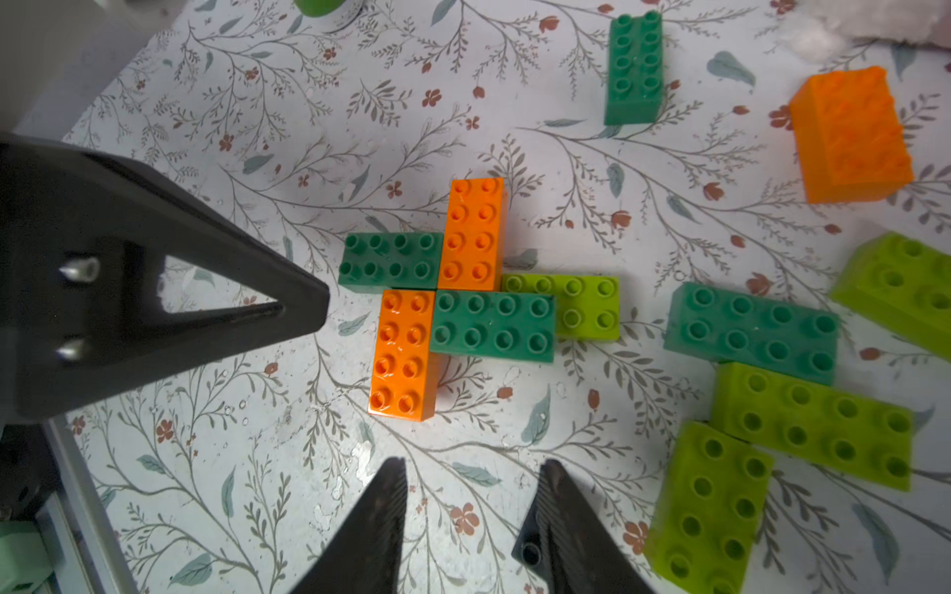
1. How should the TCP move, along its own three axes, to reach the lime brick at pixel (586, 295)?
2.4 inches right / 0.2 inches up / 3.9 inches forward
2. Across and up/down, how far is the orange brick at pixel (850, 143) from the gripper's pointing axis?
7.5 inches right / 3.0 inches up
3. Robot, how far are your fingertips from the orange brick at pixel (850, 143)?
9.4 inches
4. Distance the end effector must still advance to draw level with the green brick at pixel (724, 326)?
3.0 inches
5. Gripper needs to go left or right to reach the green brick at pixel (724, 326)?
right
